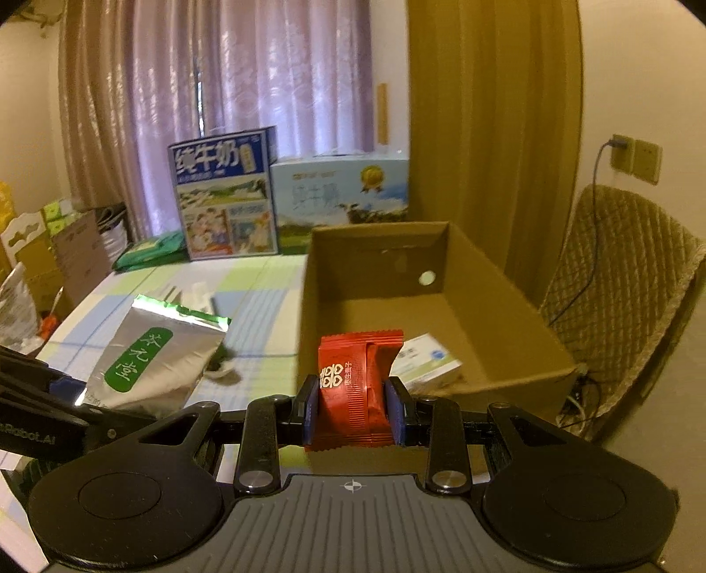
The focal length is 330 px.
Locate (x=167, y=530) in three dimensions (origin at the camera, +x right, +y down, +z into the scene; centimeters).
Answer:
(-2.9, 3.6, 3.7)

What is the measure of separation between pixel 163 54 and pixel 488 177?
1.619m

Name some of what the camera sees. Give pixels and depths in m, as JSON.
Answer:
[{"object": "red packet", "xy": [353, 388], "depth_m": 0.134}, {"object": "box", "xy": [503, 299], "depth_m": 0.331}]

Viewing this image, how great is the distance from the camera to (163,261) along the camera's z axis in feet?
2.277

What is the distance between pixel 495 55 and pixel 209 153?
2.303 ft

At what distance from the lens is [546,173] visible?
739 millimetres

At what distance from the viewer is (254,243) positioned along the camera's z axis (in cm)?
69.3

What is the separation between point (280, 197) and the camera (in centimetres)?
63.6

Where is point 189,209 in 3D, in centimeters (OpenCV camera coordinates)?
(-35.9, -21.0, 64.1)

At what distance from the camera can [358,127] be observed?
1.372 m

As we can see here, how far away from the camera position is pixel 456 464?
0.197 feet

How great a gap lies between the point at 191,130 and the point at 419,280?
145.0 cm

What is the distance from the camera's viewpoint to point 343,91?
4.171 ft

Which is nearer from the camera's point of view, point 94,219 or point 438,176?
point 438,176

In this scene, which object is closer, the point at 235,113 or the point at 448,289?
the point at 448,289

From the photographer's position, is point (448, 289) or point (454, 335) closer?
point (454, 335)

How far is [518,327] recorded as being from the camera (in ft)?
0.987

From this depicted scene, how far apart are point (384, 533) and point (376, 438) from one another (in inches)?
3.37
